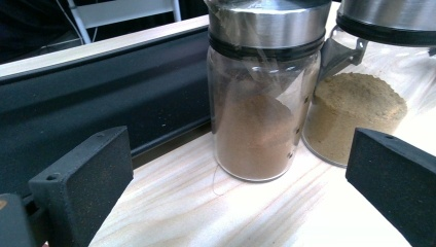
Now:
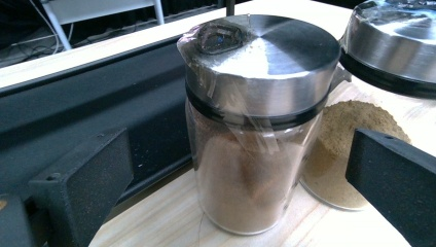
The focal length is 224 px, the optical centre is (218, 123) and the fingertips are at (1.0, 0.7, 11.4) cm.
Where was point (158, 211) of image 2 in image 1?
[178, 163]
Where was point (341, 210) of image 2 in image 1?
[342, 167]
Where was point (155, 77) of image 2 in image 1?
[177, 61]
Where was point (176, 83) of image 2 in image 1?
[195, 66]
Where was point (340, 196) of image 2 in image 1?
[341, 151]
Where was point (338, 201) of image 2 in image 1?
[339, 157]
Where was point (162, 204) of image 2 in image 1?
[182, 158]
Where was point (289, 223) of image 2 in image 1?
[294, 175]
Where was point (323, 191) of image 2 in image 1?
[325, 149]
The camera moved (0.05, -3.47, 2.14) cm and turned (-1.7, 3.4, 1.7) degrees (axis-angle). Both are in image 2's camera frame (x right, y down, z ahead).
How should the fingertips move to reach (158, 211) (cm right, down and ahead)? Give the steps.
Match in image 1: (178, 163)
Lens distortion: small
With the camera's turn undone = (178, 163) rotated by (1.7, -3.4, -1.7) degrees = (165, 158)
Shift in y = 158 - 211 = -53 px
Pixels from centre = 158 - 123 = 35 px
Depth = (focal length * move down - pixels from centre * move ahead) / shift = (224 * (-3.47) - 35 * 2.14) / (-53) = (-777.28 - 74.9) / (-53) = -852.18 / (-53) = 16.1 cm
Right of the camera = (x - centre x) * depth / focal length = (158 - 218) * 16.1 / 224 = -4.3 cm
Down from the camera = (y - centre y) * depth / focal length = (211 - 123) * 16.1 / 224 = 6.3 cm
Offset = (right, down, depth) - fingertips = (-4.3, 6.3, 16.1) - (1.0, 0.7, 11.4) = (-5.3, 5.6, 4.7) cm
Between the fingers? no
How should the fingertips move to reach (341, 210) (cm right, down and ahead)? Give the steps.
Match in image 1: (342, 167)
Lens distortion: small
With the camera's turn undone = (342, 167) rotated by (1.7, -3.4, -1.7) degrees = (326, 156)
Shift in y = 156 - 210 = -54 px
Pixels from centre = 156 - 123 = 33 px
Depth = (focal length * move down - pixels from centre * move ahead) / shift = (224 * (-3.47) - 33 * 2.14) / (-54) = (-777.28 - 70.62) / (-54) = -847.9 / (-54) = 15.7 cm
Right of the camera: about 8.8 cm
Down from the camera: about 6.1 cm
Offset = (right, down, depth) - fingertips = (8.8, 6.1, 15.7) - (1.0, 0.7, 11.4) = (7.8, 5.4, 4.3) cm
Between the fingers? no
